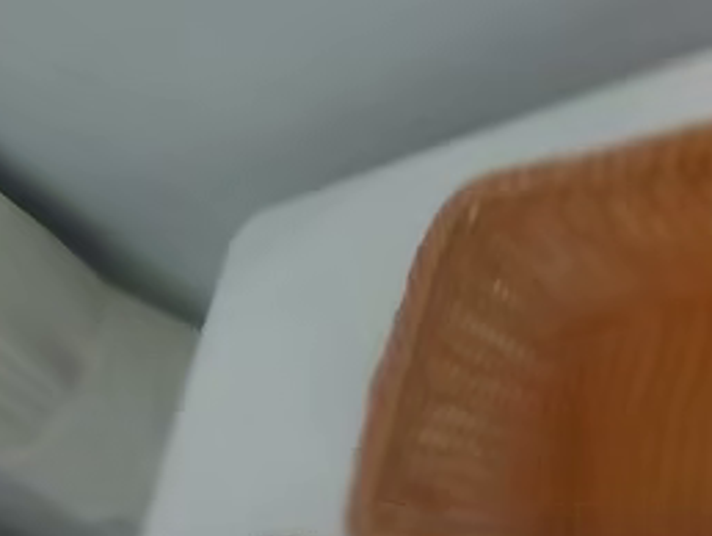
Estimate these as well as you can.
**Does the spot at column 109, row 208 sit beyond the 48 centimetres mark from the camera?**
yes

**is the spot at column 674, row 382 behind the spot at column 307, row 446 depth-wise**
no

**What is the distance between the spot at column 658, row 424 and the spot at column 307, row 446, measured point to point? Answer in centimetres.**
around 25.2 centimetres

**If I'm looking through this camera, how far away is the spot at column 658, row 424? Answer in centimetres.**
around 73.4 centimetres

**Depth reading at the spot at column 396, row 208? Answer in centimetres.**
around 97.1 centimetres

